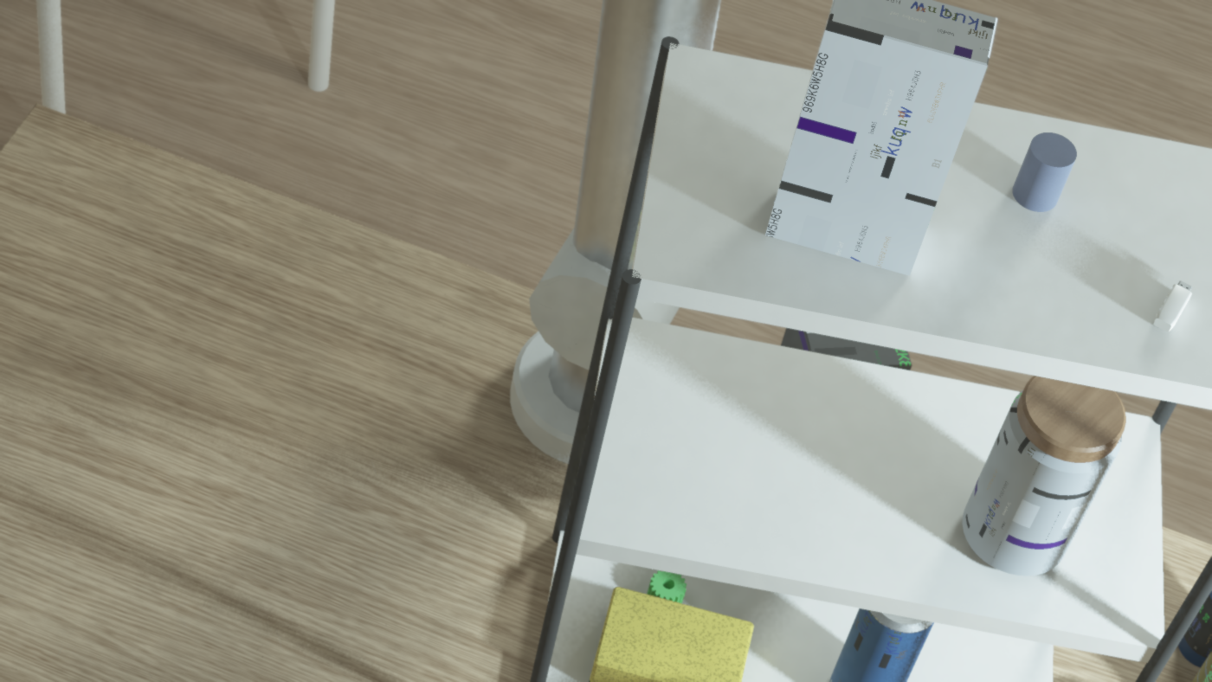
1. How wide is the cylinder at (1044, 171), for grasping purposes? Tell me briefly.
Just about 3 cm.
2. Compute the real length of the cylinder at (1044, 171). Answer in a sentence.
It's 5 cm long.
3. How far is the jar at (1043, 474) located from the plug at (1173, 306)? Answer in a sentence.
That's roughly 16 cm.
4. At what distance from the camera does the box at (880, 128) appear? Answer in a sentence.
I'd estimate 131 cm.
5. Tell me how far it is between the box at (880, 128) and the cylinder at (1044, 171). Tell me briefly.
Just about 15 cm.
